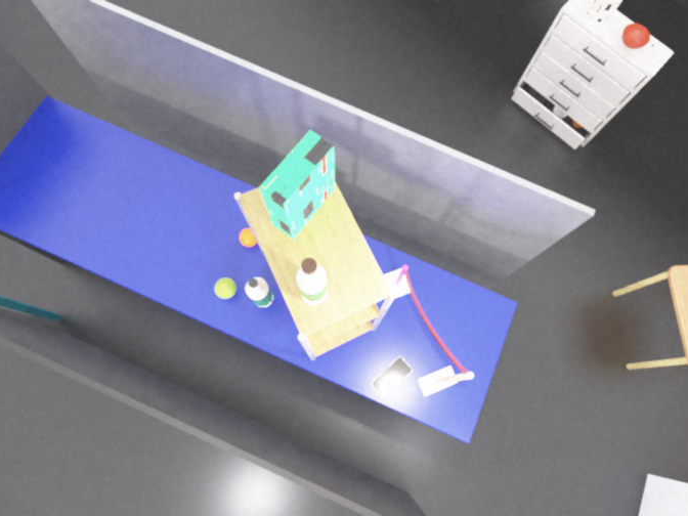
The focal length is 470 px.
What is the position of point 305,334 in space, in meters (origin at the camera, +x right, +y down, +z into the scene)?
(-0.086, 0.173, 1.066)

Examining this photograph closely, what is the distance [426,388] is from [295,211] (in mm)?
875

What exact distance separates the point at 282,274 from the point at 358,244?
196 millimetres

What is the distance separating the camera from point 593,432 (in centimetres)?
221.3

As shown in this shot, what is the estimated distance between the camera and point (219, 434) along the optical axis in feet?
4.885

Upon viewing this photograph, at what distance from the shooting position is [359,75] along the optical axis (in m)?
2.772

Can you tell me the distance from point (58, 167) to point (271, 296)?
0.947 m

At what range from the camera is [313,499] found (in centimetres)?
211.9

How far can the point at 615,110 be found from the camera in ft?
7.640

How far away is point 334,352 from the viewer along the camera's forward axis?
5.330ft

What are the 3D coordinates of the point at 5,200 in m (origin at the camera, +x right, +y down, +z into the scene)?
(-1.214, -0.208, 1.764)

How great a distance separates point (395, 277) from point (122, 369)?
1188mm

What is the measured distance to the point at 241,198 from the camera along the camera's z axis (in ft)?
3.800

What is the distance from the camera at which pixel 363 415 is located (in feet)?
7.298

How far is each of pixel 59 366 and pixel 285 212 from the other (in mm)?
981

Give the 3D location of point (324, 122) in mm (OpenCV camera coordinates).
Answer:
(-65, -448, 1551)

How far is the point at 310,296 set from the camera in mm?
997
